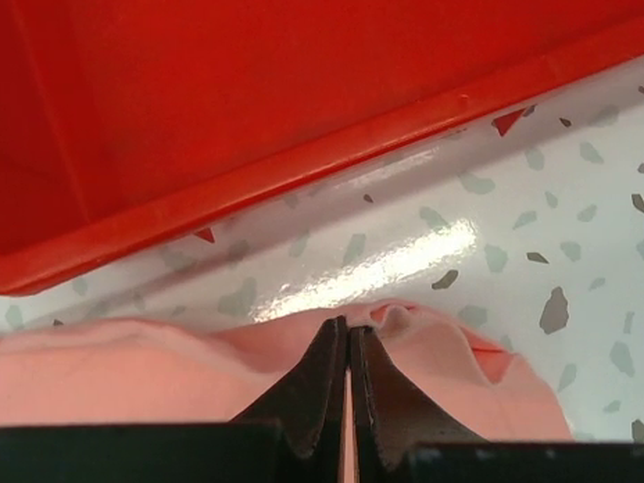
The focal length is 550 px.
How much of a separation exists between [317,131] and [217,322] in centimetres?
10.3

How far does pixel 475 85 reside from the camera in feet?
0.621

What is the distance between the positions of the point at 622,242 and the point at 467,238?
0.246 ft

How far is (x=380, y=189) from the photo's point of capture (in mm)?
265

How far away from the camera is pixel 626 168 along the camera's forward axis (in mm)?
258

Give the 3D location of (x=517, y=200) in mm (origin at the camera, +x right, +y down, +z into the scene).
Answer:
(94, -20, 260)

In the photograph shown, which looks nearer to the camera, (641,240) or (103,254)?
(103,254)

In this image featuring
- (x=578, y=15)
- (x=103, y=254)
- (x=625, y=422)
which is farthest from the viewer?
(x=578, y=15)

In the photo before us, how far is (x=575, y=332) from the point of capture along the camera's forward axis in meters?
0.248

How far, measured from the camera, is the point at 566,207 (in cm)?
25.7

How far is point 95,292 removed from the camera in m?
0.266

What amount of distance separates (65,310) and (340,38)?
188 mm

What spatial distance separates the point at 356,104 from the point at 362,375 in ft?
0.625

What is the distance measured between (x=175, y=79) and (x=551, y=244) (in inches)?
7.86

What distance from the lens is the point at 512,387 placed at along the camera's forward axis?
245mm

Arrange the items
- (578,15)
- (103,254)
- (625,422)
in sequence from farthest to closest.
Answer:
1. (578,15)
2. (625,422)
3. (103,254)

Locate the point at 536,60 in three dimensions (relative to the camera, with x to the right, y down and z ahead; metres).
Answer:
(0.075, -0.063, 0.190)

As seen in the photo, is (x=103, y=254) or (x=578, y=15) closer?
(x=103, y=254)

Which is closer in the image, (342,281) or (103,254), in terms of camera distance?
(103,254)

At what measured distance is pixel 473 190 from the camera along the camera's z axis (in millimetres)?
262

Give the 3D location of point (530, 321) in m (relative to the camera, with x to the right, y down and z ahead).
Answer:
(0.098, 0.038, 0.250)

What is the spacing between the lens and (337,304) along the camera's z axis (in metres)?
0.258

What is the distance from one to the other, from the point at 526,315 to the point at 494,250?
1.35 inches
